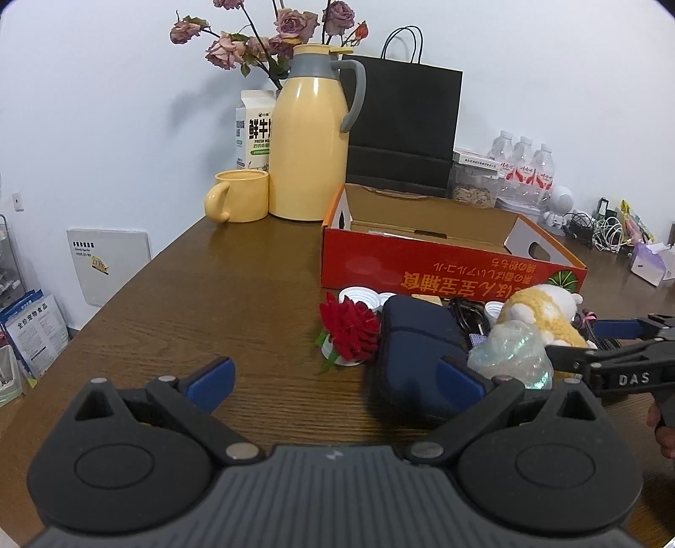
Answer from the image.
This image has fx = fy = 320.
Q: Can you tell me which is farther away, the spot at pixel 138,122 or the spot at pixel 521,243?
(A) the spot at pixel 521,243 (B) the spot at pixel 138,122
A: (B) the spot at pixel 138,122
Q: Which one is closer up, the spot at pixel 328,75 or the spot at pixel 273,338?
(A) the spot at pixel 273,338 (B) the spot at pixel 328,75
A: (A) the spot at pixel 273,338
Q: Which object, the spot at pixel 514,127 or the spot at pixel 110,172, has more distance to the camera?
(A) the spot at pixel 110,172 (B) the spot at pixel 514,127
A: (A) the spot at pixel 110,172
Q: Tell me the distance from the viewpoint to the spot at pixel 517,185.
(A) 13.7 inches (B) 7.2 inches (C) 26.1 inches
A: (C) 26.1 inches
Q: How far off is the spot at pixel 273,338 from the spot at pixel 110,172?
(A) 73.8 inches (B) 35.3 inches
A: (B) 35.3 inches
